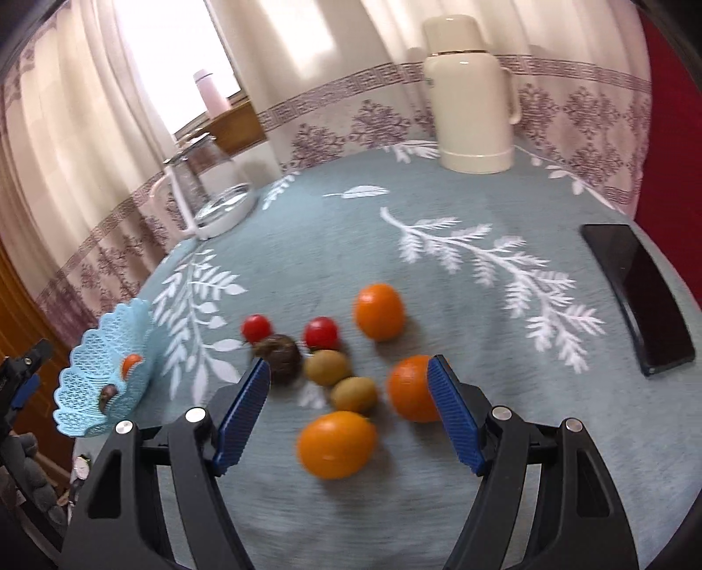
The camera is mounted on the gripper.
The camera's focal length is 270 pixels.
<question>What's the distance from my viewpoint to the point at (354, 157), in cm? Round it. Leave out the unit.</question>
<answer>51</answer>
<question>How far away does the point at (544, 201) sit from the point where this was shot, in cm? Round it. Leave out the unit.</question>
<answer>24</answer>
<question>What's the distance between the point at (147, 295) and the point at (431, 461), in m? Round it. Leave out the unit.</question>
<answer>0.49</answer>
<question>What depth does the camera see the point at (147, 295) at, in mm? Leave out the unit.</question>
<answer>387</answer>
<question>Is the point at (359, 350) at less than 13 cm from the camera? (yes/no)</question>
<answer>no</answer>
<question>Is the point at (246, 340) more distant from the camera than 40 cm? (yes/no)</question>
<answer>no</answer>
